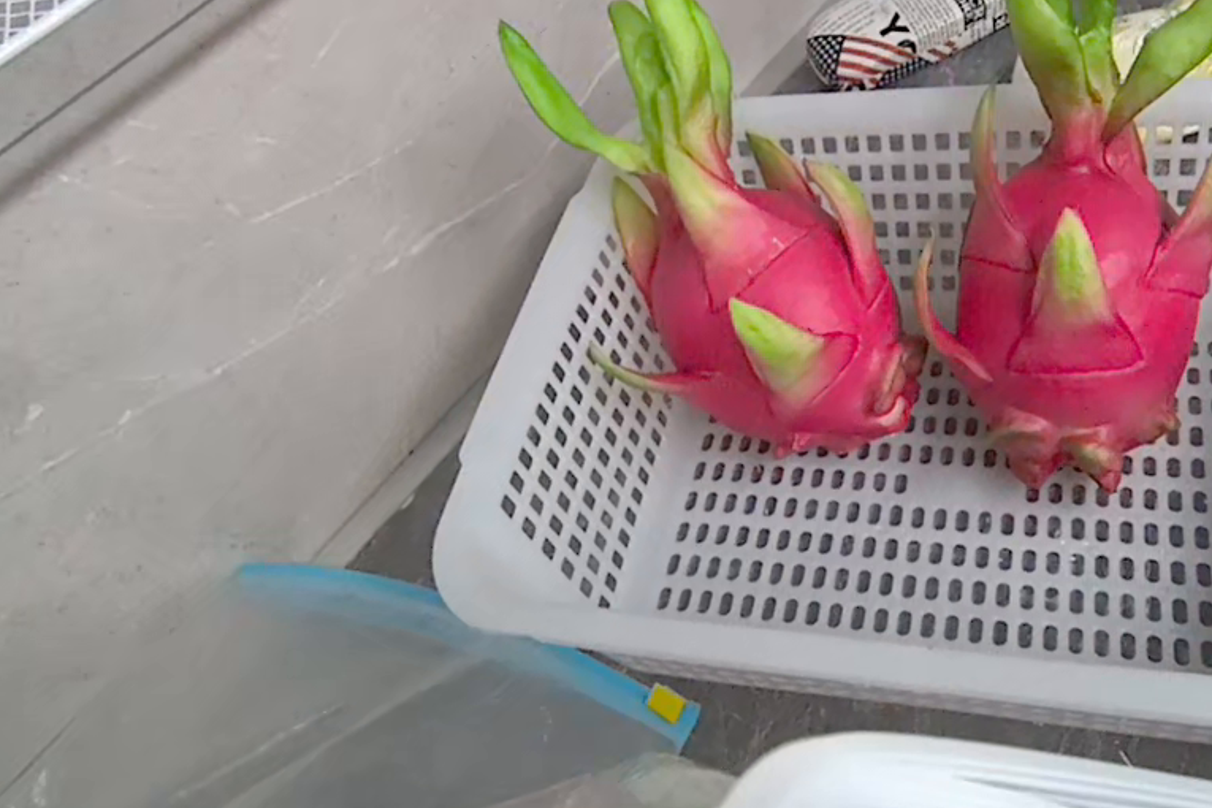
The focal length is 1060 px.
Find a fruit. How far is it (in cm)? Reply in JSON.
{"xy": [762, 278], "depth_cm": 42.5}
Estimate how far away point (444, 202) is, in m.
0.56
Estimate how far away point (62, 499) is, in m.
0.44
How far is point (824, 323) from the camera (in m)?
0.43
